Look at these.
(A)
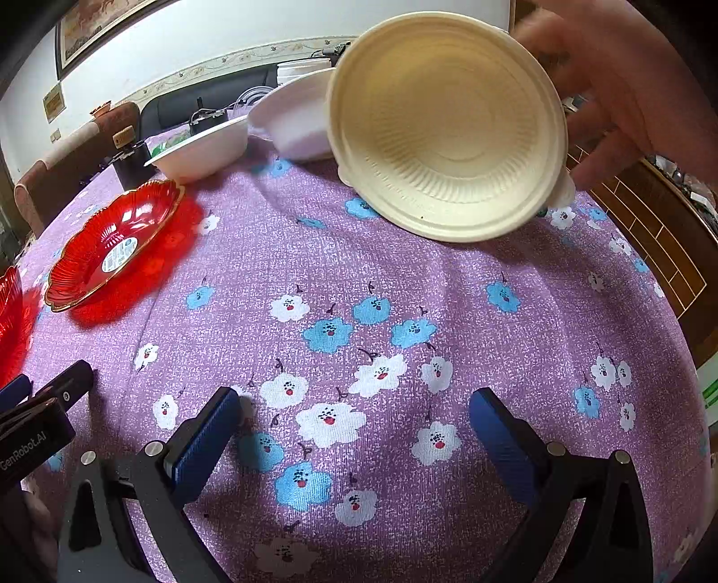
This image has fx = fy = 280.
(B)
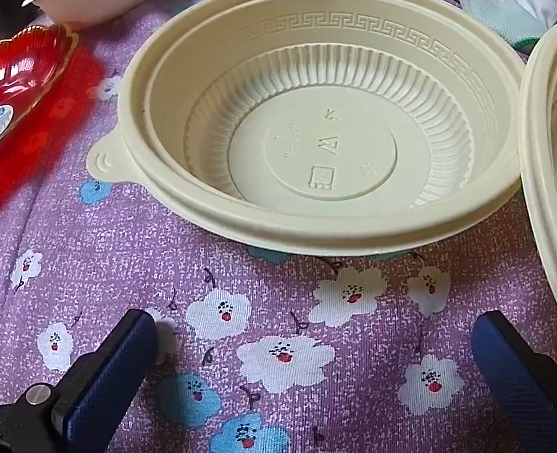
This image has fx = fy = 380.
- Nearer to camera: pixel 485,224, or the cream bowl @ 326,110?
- pixel 485,224
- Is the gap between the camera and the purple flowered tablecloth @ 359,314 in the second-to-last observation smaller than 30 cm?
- yes
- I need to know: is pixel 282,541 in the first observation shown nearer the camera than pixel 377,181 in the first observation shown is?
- yes
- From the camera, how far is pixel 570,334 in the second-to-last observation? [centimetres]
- 13 cm
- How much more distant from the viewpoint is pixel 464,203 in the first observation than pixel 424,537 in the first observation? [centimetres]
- 7 cm
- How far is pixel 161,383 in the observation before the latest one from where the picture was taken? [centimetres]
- 11 cm
